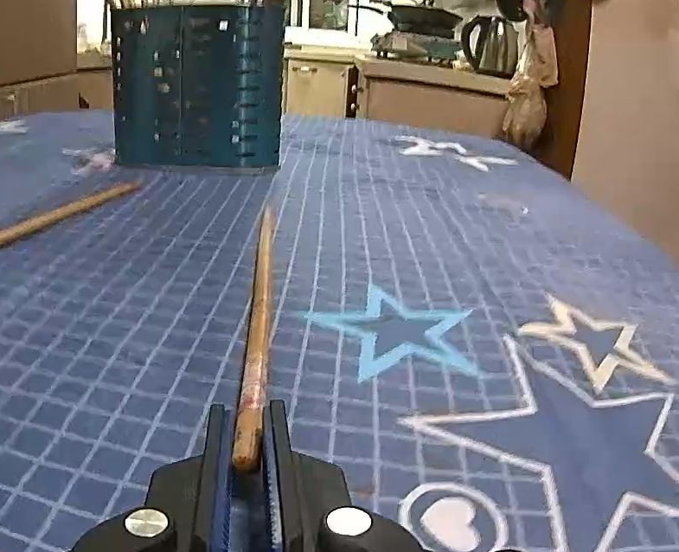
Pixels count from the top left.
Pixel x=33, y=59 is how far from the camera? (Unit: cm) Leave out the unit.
95.6
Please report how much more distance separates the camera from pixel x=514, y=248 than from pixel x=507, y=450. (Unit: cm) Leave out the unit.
16.7
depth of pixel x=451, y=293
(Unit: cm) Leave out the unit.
24.8
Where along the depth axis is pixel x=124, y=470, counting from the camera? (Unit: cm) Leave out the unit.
12.6
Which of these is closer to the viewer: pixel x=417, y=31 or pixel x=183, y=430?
pixel x=183, y=430
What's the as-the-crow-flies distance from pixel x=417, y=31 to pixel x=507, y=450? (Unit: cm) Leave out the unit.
219.1
